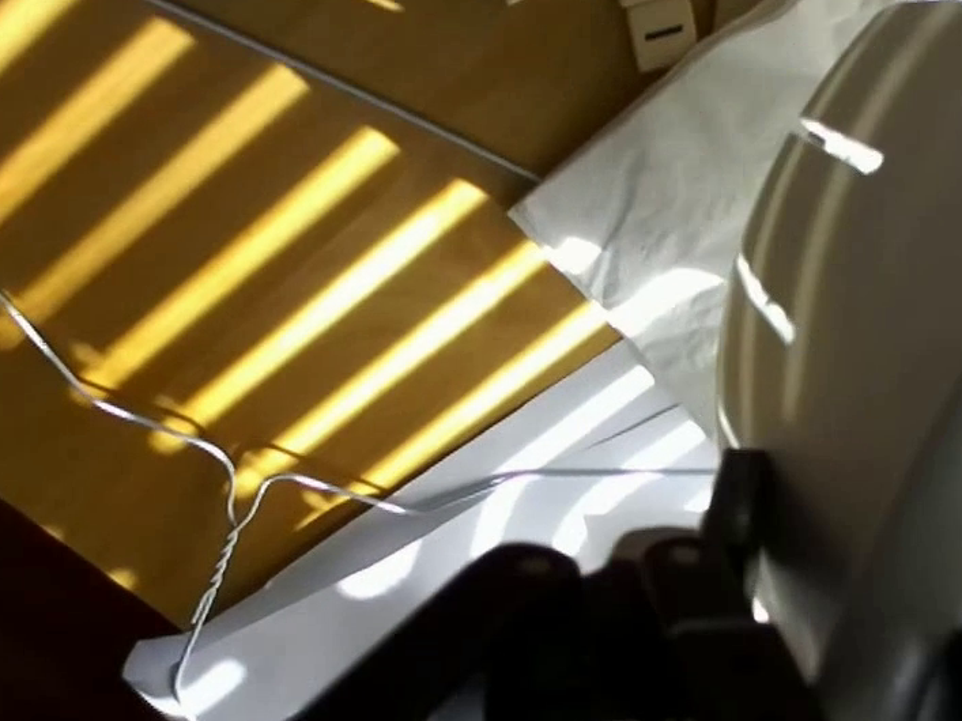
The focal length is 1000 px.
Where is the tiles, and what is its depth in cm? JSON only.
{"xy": [661, 34], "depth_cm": 28.6}
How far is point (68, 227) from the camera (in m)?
0.29
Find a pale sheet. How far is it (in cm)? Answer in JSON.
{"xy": [332, 629], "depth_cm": 36.2}
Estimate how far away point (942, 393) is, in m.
0.10
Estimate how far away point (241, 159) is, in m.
0.29
